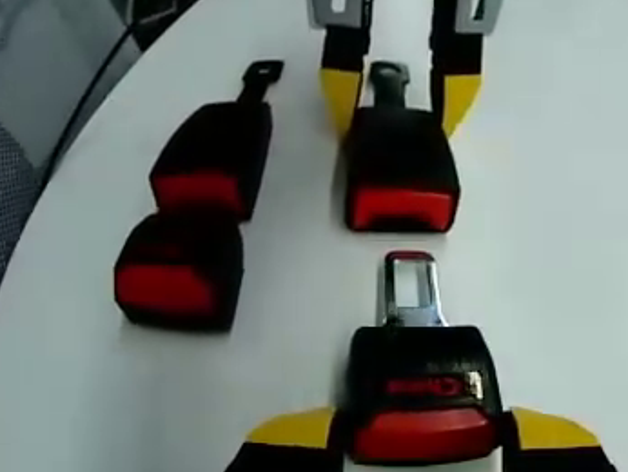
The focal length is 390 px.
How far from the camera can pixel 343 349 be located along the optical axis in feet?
0.491

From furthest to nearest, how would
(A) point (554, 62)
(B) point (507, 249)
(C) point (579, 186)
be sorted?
(A) point (554, 62) > (C) point (579, 186) > (B) point (507, 249)

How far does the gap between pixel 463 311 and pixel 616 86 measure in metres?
0.313

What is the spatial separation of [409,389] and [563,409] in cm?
7.8

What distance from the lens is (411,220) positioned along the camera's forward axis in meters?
0.171

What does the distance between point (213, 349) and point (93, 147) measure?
181mm

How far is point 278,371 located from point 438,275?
0.082 meters

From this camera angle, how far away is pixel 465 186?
19.6 centimetres

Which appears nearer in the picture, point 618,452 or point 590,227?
point 618,452

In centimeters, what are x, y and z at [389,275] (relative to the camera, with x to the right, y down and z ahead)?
(3.1, 1.7, 15.9)

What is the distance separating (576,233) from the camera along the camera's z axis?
173mm

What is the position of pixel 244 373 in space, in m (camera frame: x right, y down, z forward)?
(-0.030, 0.054, 0.147)

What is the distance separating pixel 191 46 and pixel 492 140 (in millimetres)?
278

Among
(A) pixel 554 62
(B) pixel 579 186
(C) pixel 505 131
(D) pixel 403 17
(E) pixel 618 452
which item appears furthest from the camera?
(D) pixel 403 17

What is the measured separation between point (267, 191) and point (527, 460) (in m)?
0.170

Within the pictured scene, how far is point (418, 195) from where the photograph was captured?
16.0 cm

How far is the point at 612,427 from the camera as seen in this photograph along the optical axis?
11.2cm

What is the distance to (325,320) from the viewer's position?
0.158m

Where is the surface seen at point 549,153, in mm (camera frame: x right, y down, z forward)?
(150, -54, 211)

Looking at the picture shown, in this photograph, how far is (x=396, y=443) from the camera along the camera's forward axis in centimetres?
10.3

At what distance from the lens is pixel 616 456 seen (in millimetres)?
104

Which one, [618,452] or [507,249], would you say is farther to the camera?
[507,249]

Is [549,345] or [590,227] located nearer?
[549,345]
